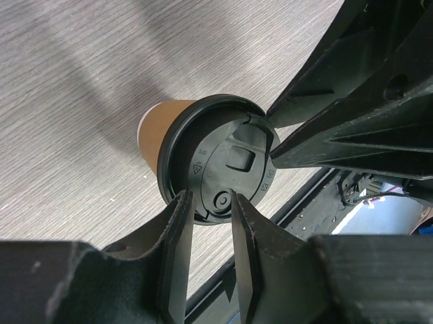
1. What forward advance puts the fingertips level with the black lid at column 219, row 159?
about 1.9 cm
